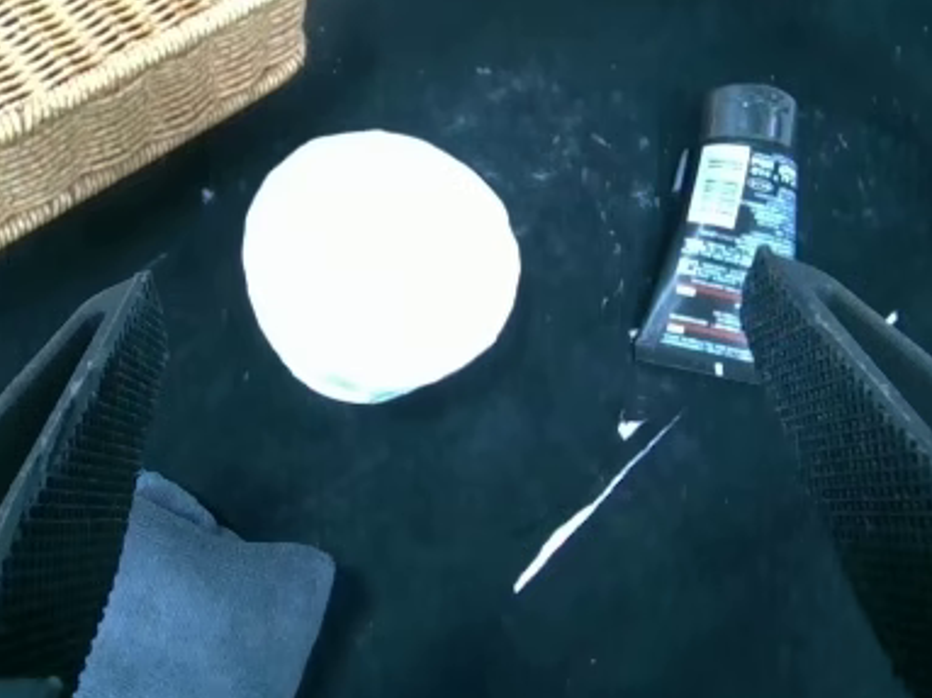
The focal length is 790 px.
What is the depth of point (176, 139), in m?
0.327
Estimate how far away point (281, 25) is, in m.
0.312
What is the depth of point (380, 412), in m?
0.311
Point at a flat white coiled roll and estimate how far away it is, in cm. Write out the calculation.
Pixel: (383, 266)
Endpoints: (252, 302), (509, 217)
Size in the image = √((509 - 252)² + (302 - 217)²) = 271 px
True size ≈ 10.5 cm
Depth = focal length · true size / size in the image = 790 · 10.5 / 271 = 30.6 cm
